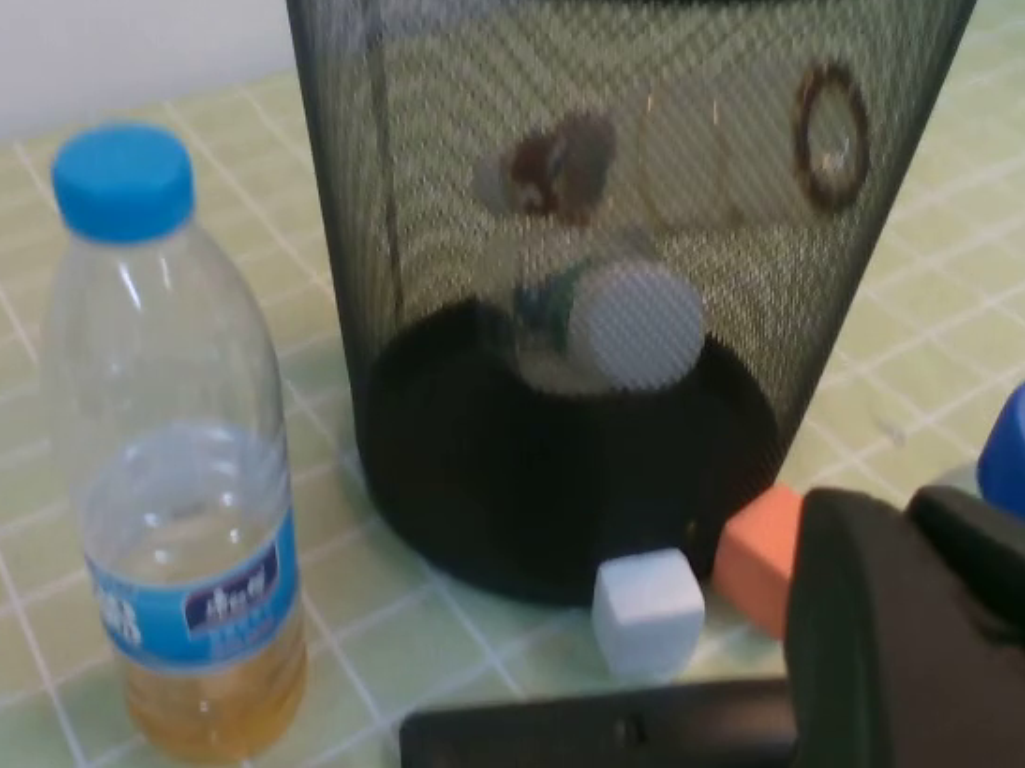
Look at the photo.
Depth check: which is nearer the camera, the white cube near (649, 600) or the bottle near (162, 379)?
Looks like the bottle.

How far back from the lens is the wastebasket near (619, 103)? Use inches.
Its depth is about 10.9 inches.

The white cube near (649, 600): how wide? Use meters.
About 0.040 meters across.

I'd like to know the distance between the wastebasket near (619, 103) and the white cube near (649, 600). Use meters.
About 0.187 meters.

